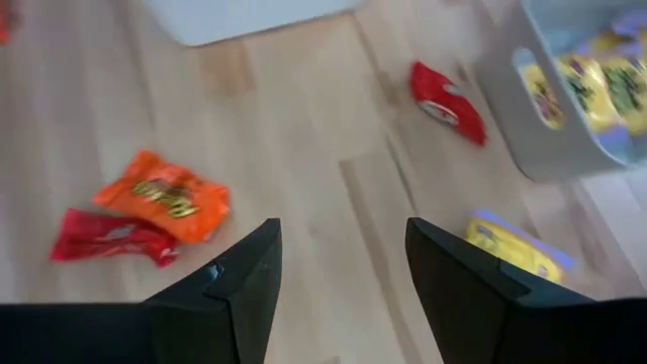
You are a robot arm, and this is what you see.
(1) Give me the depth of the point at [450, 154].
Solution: 26.5 cm.
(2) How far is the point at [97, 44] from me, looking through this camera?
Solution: 27.9 cm.
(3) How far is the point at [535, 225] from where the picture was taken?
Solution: 25.4 cm.
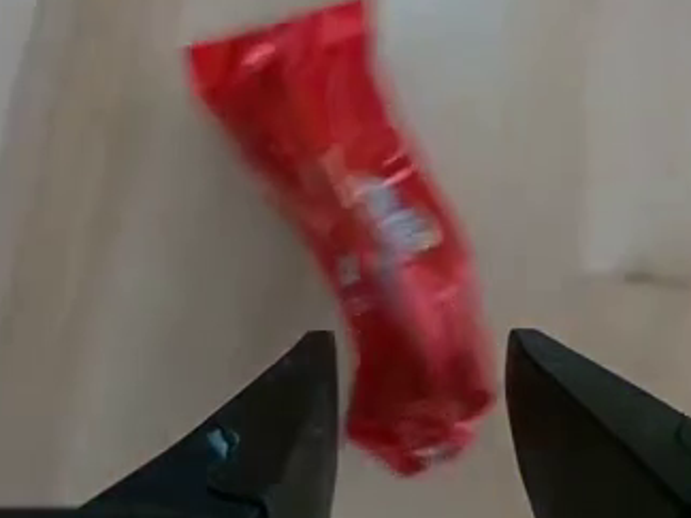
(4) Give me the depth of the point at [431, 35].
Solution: 14.7 cm.
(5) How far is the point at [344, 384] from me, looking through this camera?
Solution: 13.0 cm.
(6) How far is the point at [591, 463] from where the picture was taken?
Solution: 7.7 cm.
